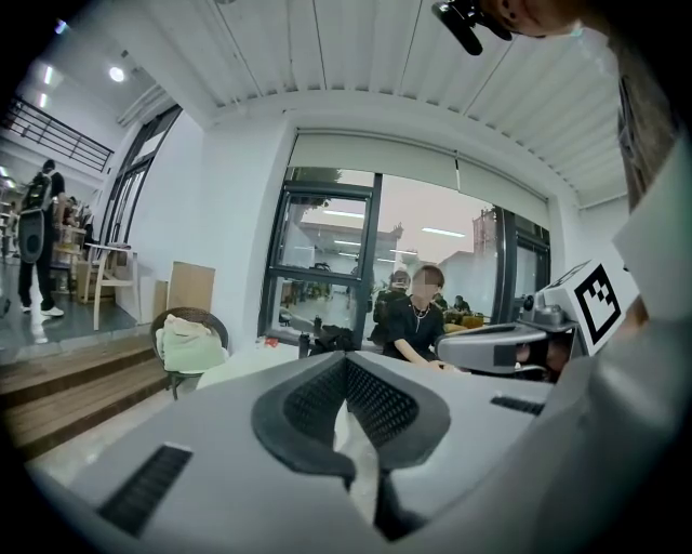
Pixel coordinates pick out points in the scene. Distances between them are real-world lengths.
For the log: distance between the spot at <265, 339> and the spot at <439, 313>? 154.2 centimeters
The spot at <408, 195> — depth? 147.4 centimeters
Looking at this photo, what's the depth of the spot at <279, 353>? 106.0 centimeters
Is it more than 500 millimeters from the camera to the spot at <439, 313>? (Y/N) Y
